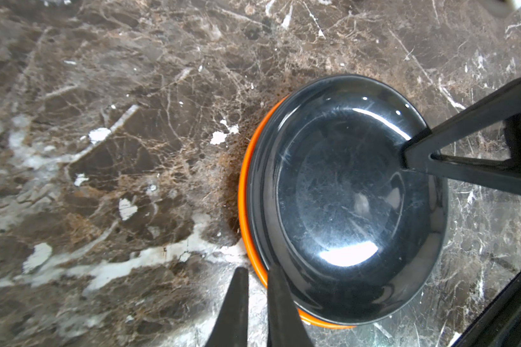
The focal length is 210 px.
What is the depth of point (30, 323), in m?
0.094
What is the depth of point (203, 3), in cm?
14.7
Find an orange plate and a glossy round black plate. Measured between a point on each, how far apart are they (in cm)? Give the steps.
Orange plate: at (258, 265), depth: about 12.1 cm
Glossy round black plate: at (347, 217), depth: about 15.1 cm
Offset across the image: about 6.5 cm
Depth offset = 15.1 - 12.1 = 3.0 cm
Total distance = sqrt(offset across the image^2 + depth offset^2) = sqrt(6.5^2 + 3.0^2) = 7.2 cm
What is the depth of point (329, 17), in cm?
19.4
